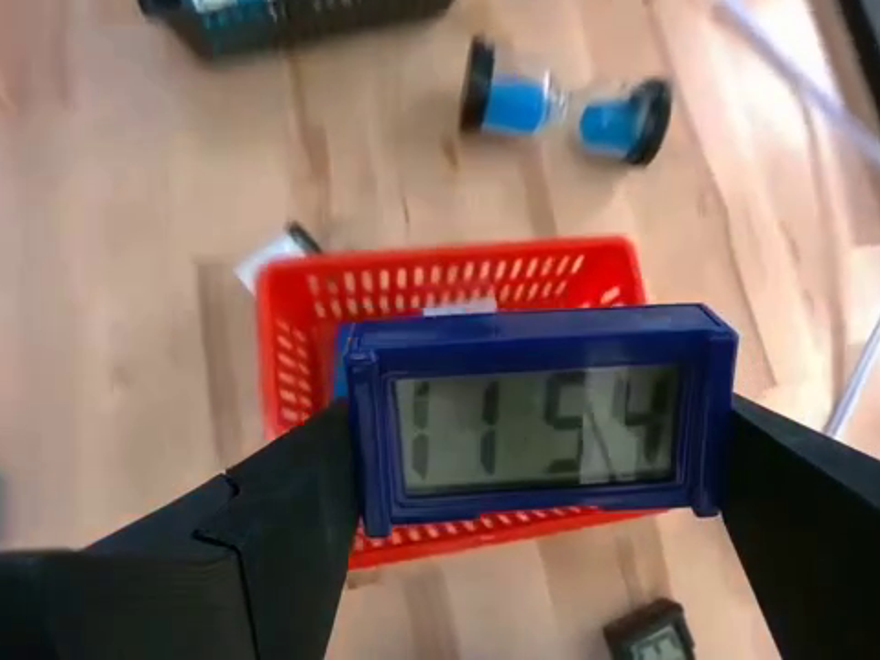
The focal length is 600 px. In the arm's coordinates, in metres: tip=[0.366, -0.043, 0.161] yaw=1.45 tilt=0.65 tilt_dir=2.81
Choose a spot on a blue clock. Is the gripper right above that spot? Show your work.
Blue clock: pixel (528, 409)
Spot straight below the gripper: (549, 427)
Offset right in the picture ≈ -0.007 m
Offset up in the picture ≈ 0.001 m
Picture right, in the arm's axes = (cos(yaw), sin(yaw)) = (cos(1.45), sin(1.45)) = (0.121, 0.993)
Picture up, in the arm's axes = (-sin(yaw), cos(yaw)) = (-0.993, 0.121)
Move = offset right × picture right + offset up × picture up = -0.007 × (0.121, 0.993) + 0.001 × (-0.993, 0.121) = (-0.002, -0.007) m
New position = tip + move = (0.366, -0.043) + (-0.002, -0.007) = (0.364, -0.050) m
Length of the move = √((-0.002)² + (-0.007)²) = 0.007 m
Lined up (within 0.02 m)? 0.007 < 0.02, so yes
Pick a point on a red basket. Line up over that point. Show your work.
Red basket: pixel (558, 274)
Spot straight below the gripper: (549, 427)
Offset right in the picture ≈ 0.039 m
Offset up in the picture ≈ 0.081 m
Picture right, in the arm's axes = (cos(yaw), sin(yaw)) = (cos(1.45), sin(1.45)) = (0.121, 0.993)
Picture up, in the arm's axes = (-sin(yaw), cos(yaw)) = (-0.993, 0.121)
Move = offset right × picture right + offset up × picture up = 0.039 × (0.121, 0.993) + 0.081 × (-0.993, 0.121) = (-0.076, 0.049) m
New position = tip + move = (0.366, -0.043) + (-0.076, 0.049) = (0.290, 0.006) m
Length of the move = √((-0.076)² + 0.049²) = 0.090 m
Lined up before moving (within 0.02 m)? 0.090 ≥ 0.02, so no
